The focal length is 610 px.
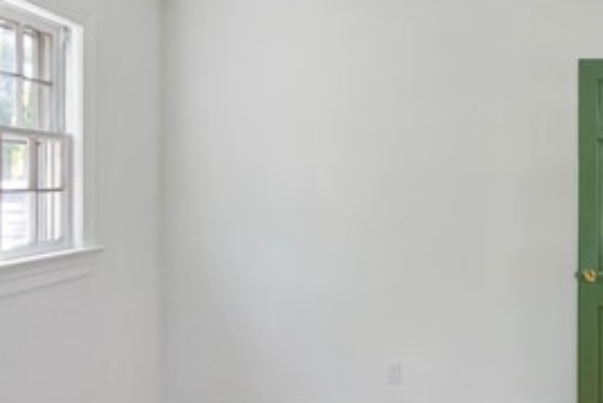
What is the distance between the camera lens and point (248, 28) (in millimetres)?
3529

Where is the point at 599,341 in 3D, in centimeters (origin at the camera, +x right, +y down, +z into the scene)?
(159, 75, 303)

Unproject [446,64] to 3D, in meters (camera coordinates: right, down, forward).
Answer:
(0.82, -0.77, 3.29)

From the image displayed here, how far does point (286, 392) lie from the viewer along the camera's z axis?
3553mm

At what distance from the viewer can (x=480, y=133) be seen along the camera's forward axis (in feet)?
10.7

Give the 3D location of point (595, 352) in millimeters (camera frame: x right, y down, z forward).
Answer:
(1569, 812, 3039)

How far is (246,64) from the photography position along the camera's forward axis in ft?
11.6

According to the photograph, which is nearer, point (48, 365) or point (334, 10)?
point (48, 365)

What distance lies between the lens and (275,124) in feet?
11.6

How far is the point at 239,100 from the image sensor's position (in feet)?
11.7

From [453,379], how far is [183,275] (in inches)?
63.5

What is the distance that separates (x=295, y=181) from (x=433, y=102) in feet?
2.90

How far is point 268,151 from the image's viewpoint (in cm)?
354

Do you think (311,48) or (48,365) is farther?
(311,48)

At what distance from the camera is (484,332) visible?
3.30 metres

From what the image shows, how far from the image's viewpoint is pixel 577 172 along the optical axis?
3.13 meters

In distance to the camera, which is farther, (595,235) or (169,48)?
(169,48)

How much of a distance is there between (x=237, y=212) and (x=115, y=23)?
113 centimetres

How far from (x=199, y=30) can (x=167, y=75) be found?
1.01ft

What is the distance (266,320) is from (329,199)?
2.50 feet

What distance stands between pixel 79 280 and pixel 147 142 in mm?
893
